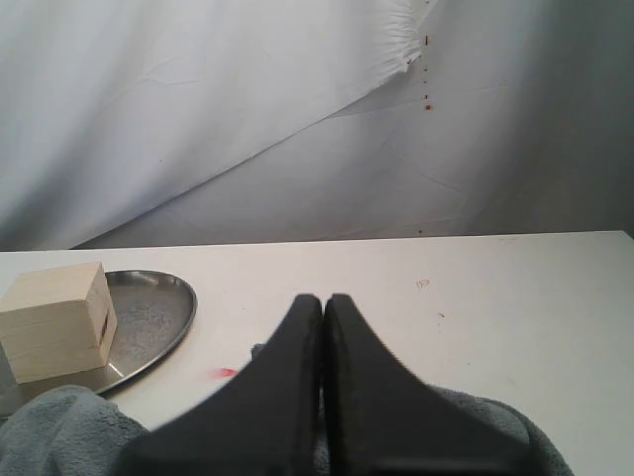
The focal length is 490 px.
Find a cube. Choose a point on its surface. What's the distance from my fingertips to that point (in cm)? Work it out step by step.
Where the fingertips would meet: pixel (322, 355), depth ≈ 12.0 cm
Cube: pixel (57, 319), depth ≈ 45.7 cm
Forward = object depth - fingertip depth = 45.7 - 12.0 = 33.7 cm
Right of the fingertips ≈ -24.1 cm
Down from the fingertips ≈ 6.0 cm
Total distance = √(forward² + right² + down²) = √(33.7² + (-24.1)² + 6.0²) = 41.9 cm
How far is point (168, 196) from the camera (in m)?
1.016
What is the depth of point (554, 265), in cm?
59.6
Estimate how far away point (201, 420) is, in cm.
6.2
